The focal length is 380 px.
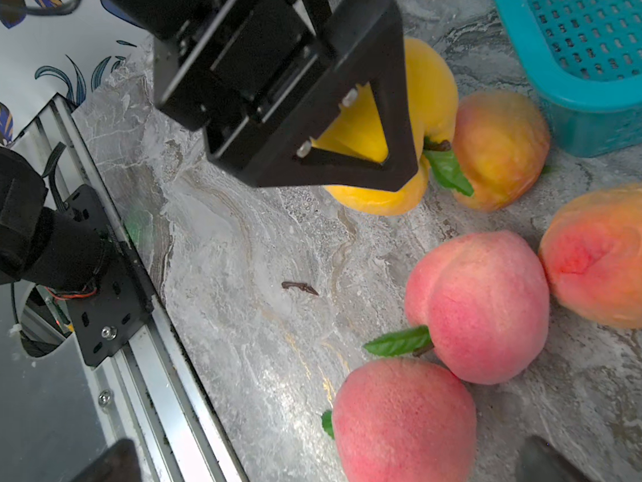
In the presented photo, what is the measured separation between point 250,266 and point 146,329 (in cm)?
11.2

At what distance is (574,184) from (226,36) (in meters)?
0.243

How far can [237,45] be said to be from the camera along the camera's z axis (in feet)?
0.369

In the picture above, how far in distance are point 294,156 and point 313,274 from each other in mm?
182

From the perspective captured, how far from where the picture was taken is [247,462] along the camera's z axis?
0.272m

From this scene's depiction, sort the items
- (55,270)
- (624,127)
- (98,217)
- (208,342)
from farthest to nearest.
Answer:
(98,217) → (55,270) → (208,342) → (624,127)

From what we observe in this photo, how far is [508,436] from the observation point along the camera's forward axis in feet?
0.714

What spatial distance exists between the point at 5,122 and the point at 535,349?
0.689 meters

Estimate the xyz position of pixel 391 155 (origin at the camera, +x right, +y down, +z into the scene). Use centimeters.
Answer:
(2.9, -3.3, 15.7)

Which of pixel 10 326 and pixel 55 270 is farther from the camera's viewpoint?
pixel 10 326

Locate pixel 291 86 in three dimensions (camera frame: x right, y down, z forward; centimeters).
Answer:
(-0.9, -4.4, 11.7)

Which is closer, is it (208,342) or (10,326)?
(208,342)

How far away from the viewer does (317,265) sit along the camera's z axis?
0.306 meters

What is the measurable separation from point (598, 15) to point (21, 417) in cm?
59.0

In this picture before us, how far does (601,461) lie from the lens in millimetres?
198

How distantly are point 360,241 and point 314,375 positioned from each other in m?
0.100

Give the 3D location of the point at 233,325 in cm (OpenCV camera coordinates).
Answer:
(-7.2, 6.4, 31.7)

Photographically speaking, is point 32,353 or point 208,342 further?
point 32,353

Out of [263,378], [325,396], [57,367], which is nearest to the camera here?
[325,396]

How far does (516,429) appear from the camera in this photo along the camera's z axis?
0.713 ft

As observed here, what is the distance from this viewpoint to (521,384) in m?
0.224

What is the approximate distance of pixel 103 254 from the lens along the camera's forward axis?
38.1cm

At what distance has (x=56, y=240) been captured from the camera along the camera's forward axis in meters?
0.342
